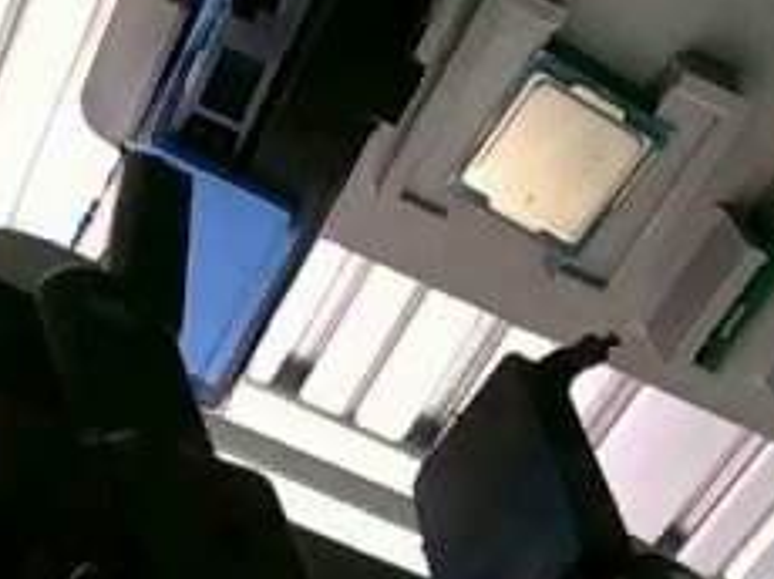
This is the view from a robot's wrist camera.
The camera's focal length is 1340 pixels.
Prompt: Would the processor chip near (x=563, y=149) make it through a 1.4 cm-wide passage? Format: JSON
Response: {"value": false}

